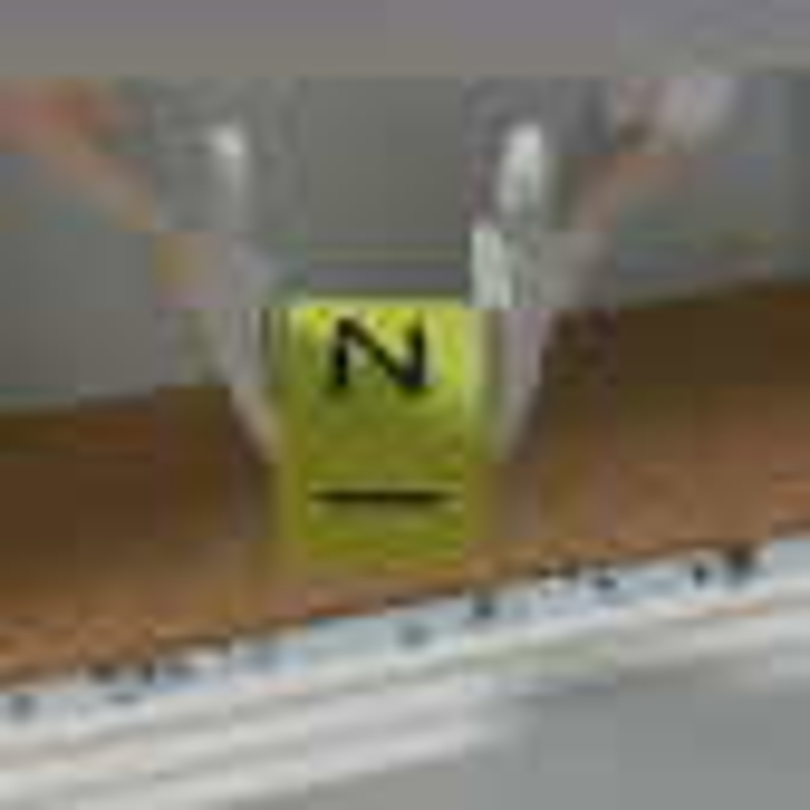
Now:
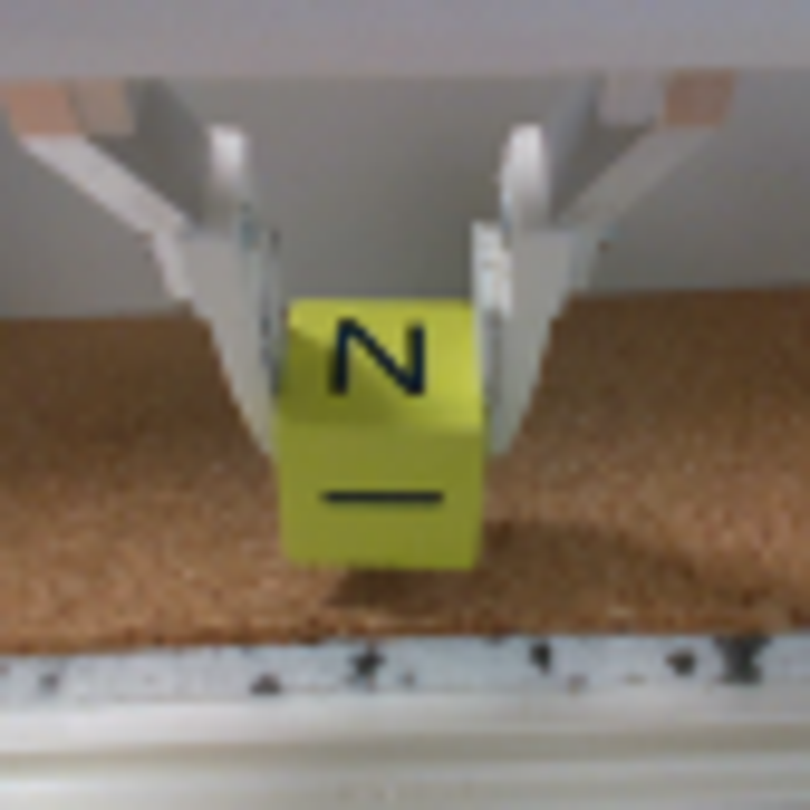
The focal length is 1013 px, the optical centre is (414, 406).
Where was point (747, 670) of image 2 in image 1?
[745, 571]
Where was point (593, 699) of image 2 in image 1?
[643, 607]
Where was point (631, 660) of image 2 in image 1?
[664, 577]
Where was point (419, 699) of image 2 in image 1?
[521, 627]
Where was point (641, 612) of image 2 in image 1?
[665, 542]
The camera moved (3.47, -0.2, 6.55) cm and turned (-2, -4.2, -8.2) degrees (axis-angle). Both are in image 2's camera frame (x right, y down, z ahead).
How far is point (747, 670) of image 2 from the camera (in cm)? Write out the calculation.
Match in image 1: (745, 571)
Lens distortion: small
Corrected for the turn = (745, 571) rotated by (2, 4.2, 8.2) degrees = (802, 591)
Parallax in y = 591 - 670 = -79 px
Pixels from centre = 591 - 406 = 185 px
Depth = (focal length * move down - pixels from centre * move ahead) / parallax = (1013 * (-0.2) - 185 * 6.55) / (-79) = (-202.6 - 1211.75) / (-79) = -1414.35 / (-79) = 17.9 cm
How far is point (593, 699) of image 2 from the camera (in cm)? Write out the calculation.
Match in image 1: (643, 607)
Lens distortion: small
Corrected for the turn = (643, 607) rotated by (2, 4.2, 8.2) degrees = (691, 610)
Parallax in x = 691 - 593 = 98 px
Pixels from centre = 691 - 414 = 277 px
Depth = (focal length * move right - pixels from centre * move ahead) / parallax = (1013 * 3.47 - 277 * 6.55) / 98 = (3515.11 - 1814.35) / 98 = 1700.76 / 98 = 17.4 cm
